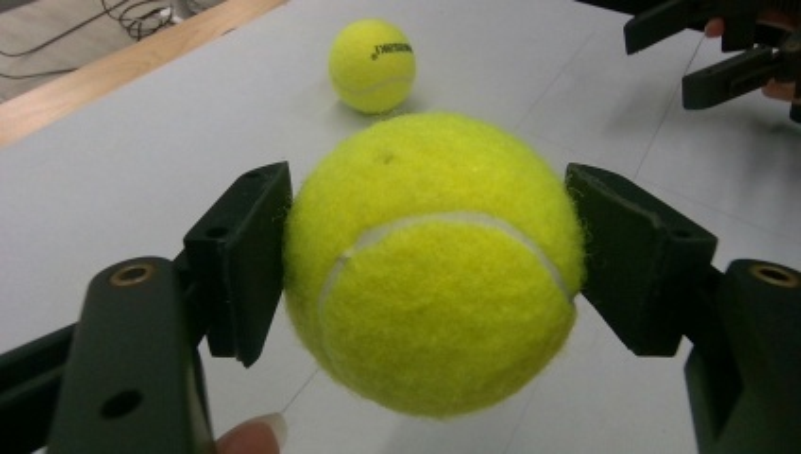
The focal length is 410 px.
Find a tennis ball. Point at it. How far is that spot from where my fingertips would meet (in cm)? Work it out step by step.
Where the fingertips would meet: at (418, 209), depth ≈ 10.8 cm
Tennis ball: at (435, 244), depth ≈ 7.3 cm
Ahead = object depth - fingertip depth = 7.3 - 10.8 = -3.5 cm
Right of the fingertips ≈ 0.2 cm
Down from the fingertips ≈ 0.8 cm
Total distance = √(ahead² + right² + down²) = √((-3.5)² + 0.2² + 0.8²) = 3.6 cm
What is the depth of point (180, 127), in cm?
31.4
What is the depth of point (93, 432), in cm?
4.5
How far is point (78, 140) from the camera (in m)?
0.30
